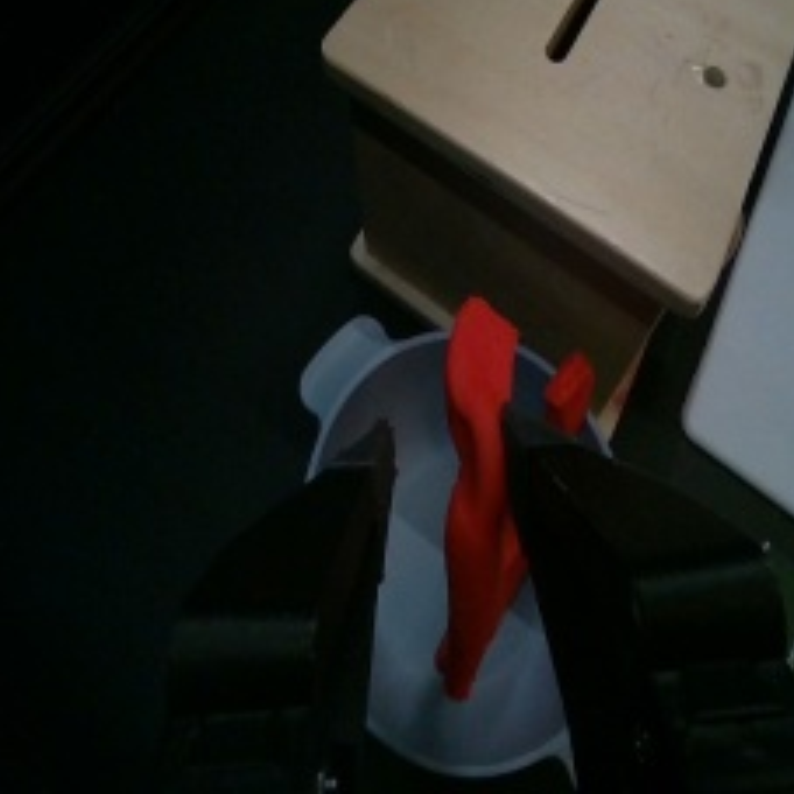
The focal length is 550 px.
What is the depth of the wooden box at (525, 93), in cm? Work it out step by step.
True span ≈ 16.8 cm
Edge pixels: (353, 7), (741, 201)
Apparent span = √((741 - 353)² + (201 - 7)²) = 434 px
Distance = focal length · true span / apparent span = 550 · 16.8 / 434 = 21.3 cm
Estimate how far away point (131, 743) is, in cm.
26.4
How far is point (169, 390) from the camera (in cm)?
32.1
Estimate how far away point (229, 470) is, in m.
0.306
